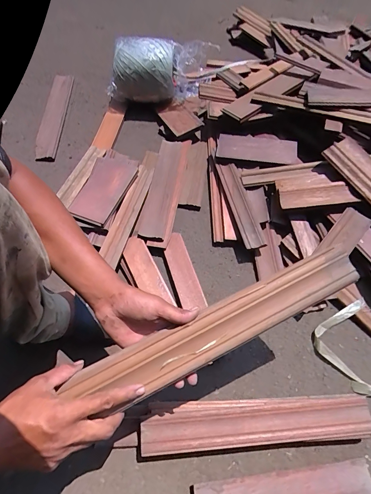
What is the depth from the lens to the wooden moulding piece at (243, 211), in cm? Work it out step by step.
Edge pixels: (225, 164), (257, 248)
Real size across the view ≈ 23.0 cm
Apparent size = √((257 - 225)² + (248 - 164)²) = 90 px
Focal length ≈ 300 px
Distance from the camera = focal length × real size / apparent size = 300 × 23.0 / 90 = 76.7 cm
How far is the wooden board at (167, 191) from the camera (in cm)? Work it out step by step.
Edge pixels: (174, 142), (151, 240)
Real size across the view ≈ 27.0 cm
Apparent size = √((174 - 151)² + (240 - 142)²) = 101 px
Distance from the camera = focal length × real size / apparent size = 300 × 27.0 / 101 = 80.2 cm
